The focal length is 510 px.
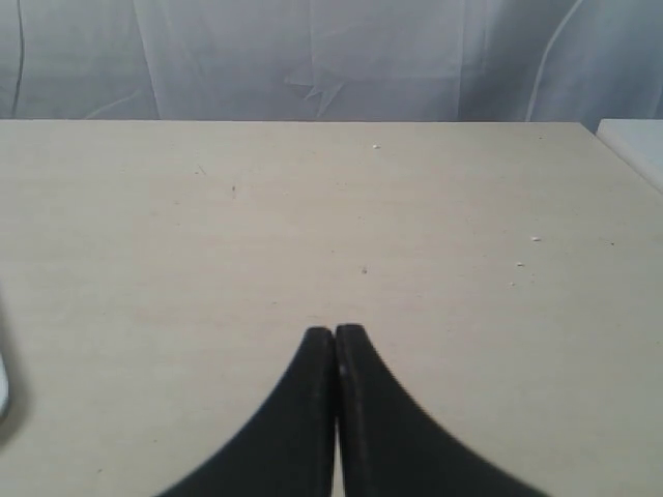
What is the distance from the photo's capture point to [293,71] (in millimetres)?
795

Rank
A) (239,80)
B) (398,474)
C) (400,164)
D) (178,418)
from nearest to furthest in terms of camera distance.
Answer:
(398,474), (178,418), (400,164), (239,80)

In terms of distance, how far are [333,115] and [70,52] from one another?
0.41 m

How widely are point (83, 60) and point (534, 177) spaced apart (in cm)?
67.9

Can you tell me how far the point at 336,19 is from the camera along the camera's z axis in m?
0.74

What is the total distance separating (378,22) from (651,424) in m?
0.61

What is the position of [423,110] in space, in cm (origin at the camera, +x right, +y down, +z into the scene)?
(14.9, -18.8, 82.0)

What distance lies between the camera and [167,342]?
358mm

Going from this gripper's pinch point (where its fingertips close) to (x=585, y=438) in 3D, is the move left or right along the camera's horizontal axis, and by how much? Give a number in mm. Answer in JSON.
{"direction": "right", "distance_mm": 148}

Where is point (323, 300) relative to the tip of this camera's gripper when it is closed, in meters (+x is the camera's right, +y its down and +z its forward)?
(-0.007, 0.024, 0.276)

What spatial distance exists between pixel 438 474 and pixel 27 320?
391mm

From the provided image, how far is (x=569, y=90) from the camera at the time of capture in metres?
0.79

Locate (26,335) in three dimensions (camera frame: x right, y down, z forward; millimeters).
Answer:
(-213, 76, 361)

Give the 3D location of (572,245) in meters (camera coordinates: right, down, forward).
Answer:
(0.219, 0.017, 0.466)

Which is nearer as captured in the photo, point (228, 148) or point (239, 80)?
point (228, 148)

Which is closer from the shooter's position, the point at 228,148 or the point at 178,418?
the point at 178,418

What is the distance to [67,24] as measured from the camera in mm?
762

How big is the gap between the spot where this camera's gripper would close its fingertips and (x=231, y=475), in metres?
0.06

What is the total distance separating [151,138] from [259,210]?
0.23 m

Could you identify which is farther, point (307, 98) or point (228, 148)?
point (307, 98)

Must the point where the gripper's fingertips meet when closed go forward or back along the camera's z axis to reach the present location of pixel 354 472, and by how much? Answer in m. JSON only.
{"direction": "back", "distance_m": 0.055}

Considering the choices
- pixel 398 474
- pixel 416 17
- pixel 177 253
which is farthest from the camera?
pixel 416 17

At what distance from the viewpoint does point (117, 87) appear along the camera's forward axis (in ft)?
2.69

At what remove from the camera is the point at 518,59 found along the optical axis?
766 millimetres

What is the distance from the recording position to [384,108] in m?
0.82

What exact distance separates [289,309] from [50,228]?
0.819 ft

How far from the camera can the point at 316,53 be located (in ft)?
2.55
